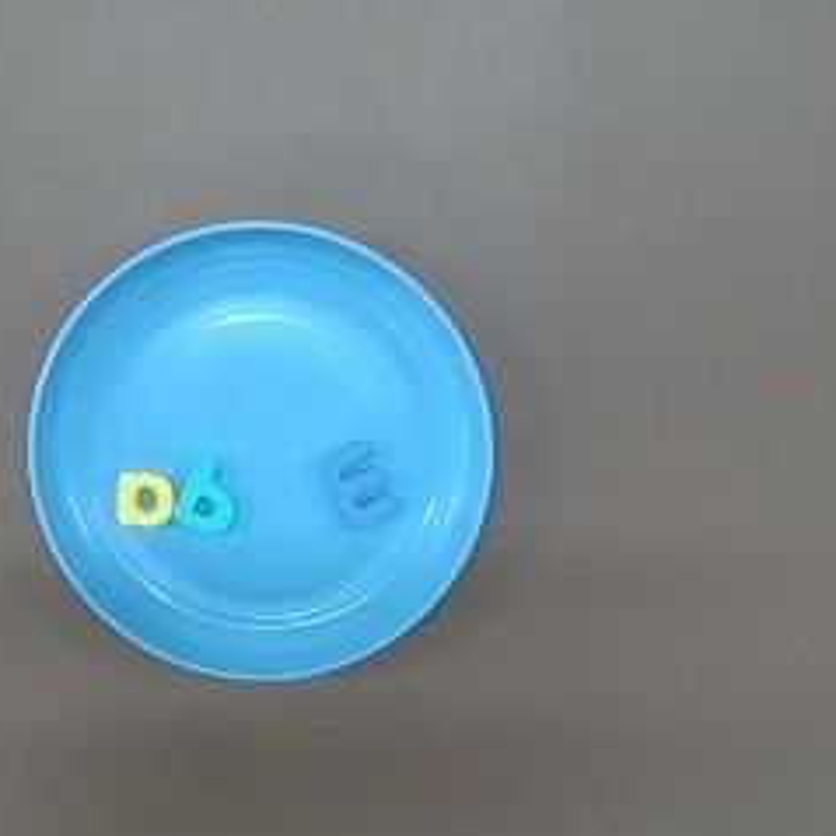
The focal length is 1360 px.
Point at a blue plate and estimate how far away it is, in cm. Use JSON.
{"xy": [260, 407], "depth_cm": 59.2}
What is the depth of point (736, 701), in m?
0.62
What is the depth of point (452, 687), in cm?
61.9
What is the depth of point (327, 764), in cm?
62.5
